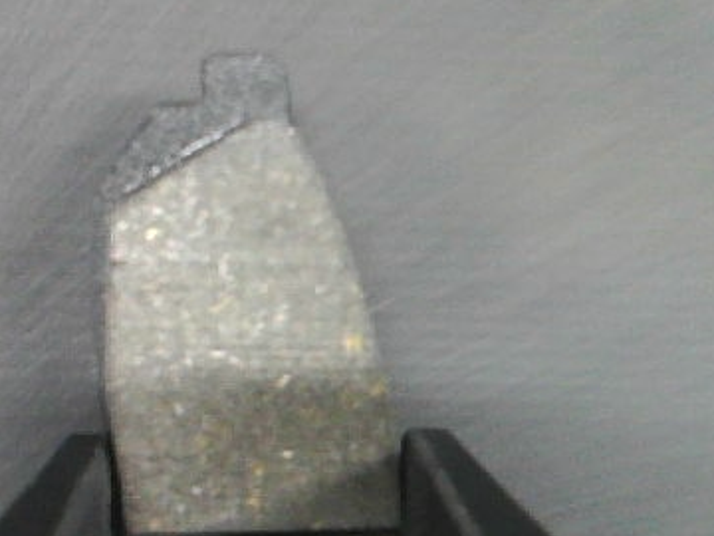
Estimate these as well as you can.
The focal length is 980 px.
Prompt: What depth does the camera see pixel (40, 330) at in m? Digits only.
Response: 0.129

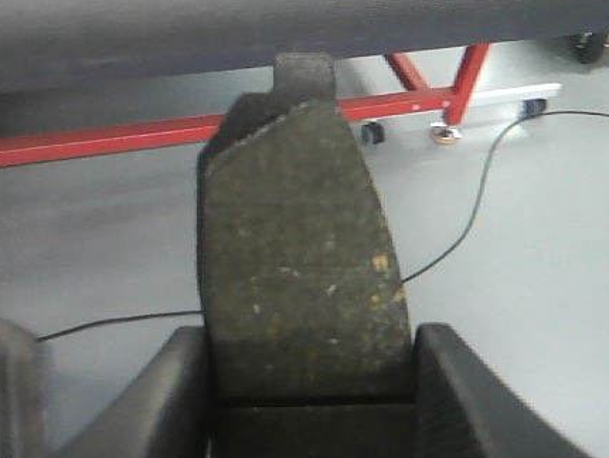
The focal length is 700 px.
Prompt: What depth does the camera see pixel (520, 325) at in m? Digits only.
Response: 1.447

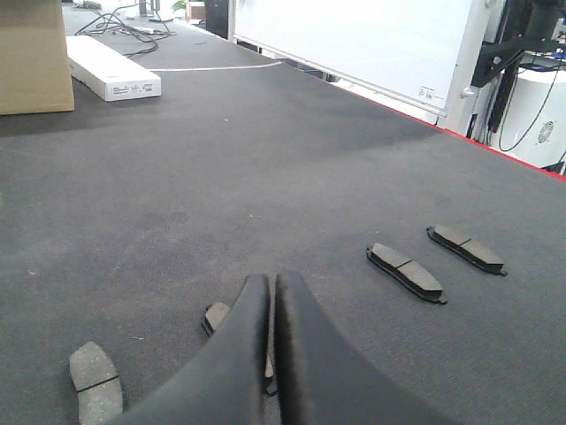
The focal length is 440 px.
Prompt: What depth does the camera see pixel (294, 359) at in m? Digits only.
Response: 0.085

